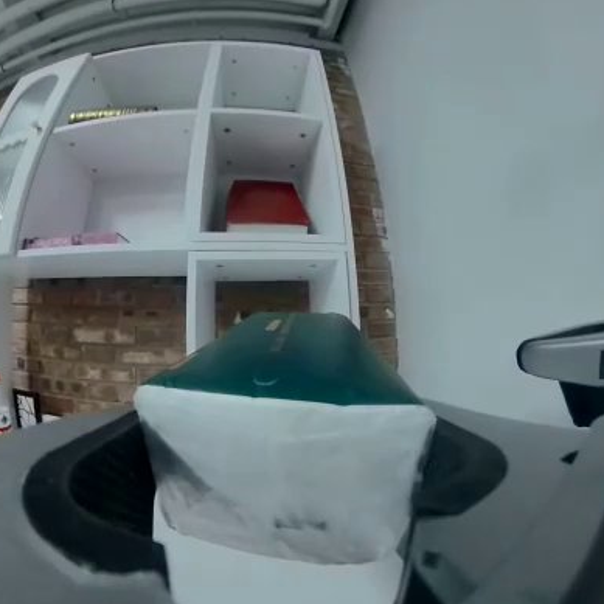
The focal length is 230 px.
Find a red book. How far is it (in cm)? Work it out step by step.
Position in the image: (266, 204)
Edges: (227, 205), (303, 207)
Size in the image = √((303 - 227)² + (207 - 205)²) = 76 px
Actual size ≈ 17.5 cm
Depth = focal length · actual size / size in the image = 230 · 17.5 / 76 = 53.0 cm
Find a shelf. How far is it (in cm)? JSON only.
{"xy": [196, 187], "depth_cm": 40.1}
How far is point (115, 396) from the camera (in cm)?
59.8
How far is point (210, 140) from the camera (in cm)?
44.9
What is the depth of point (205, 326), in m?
0.462
